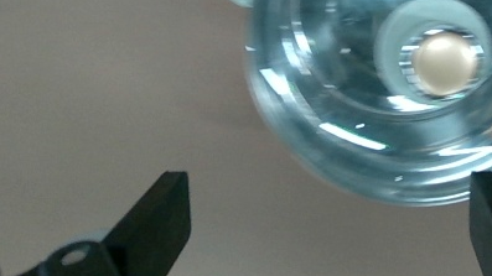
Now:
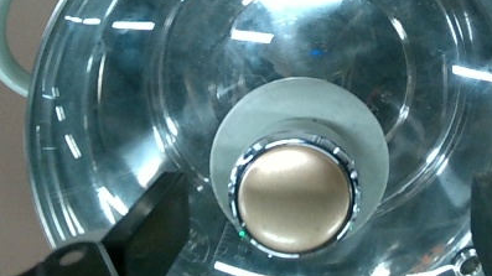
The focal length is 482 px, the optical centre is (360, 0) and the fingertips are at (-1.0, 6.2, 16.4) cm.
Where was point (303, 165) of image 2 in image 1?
[454, 44]
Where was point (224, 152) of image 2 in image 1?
[394, 41]
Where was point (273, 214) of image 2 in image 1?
[436, 74]
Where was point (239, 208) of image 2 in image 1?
[412, 69]
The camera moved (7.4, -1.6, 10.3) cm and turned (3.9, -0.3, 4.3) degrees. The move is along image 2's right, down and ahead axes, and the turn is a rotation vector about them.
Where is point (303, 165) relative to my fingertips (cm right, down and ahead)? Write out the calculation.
Same point in image 1: (454, 44)
Lens distortion: small
With the camera's turn undone = (454, 44) rotated by (-3.9, 0.3, -4.3) degrees = (462, 70)
Shift in x = 462 − 303 = 159 px
Pixels from centre = 462 − 360 = 102 px
Depth = (focal length × move right − pixels from centre × move ahead) / shift = (482 × 7.4 − 102 × 10.3) / 159 = (3566.8 − 1050.6) / 159 = 2516.2 / 159 = 15.8 cm
Right of the camera = (x − centre x) × depth / focal length = (303 − 360) × 15.8 / 482 = -1.9 cm
Down from the camera = (y − centre y) × depth / focal length = (165 − 0) × 15.8 / 482 = 5.4 cm
Offset = (right, down, depth) − fingertips = (-1.9, 5.4, 15.8) − (-1.0, 6.2, 16.4) = (-0.9, -0.8, -0.6) cm
Would closing now pinch that exact spot? yes
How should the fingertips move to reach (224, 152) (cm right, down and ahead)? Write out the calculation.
Same point in image 1: (394, 41)
Lens distortion: small
With the camera's turn undone = (394, 41) rotated by (-3.9, 0.3, -4.3) degrees = (401, 71)
Shift in x = 401 − 224 = 177 px
Pixels from centre = 401 − 360 = 41 px
Depth = (focal length × move right − pixels from centre × move ahead) / shift = (482 × 7.4 − 41 × 10.3) / 177 = (3566.8 − 422.3) / 177 = 3144.5 / 177 = 17.8 cm
Right of the camera = (x − centre x) × depth / focal length = (224 − 360) × 17.8 / 482 = -5.0 cm
Down from the camera = (y − centre y) × depth / focal length = (152 − 0) × 17.8 / 482 = 5.6 cm
Offset = (right, down, depth) − fingertips = (-5.0, 5.6, 17.8) − (-1.0, 6.2, 16.4) = (-4.0, -0.6, 1.4) cm
Would closing now pinch that exact spot? maybe
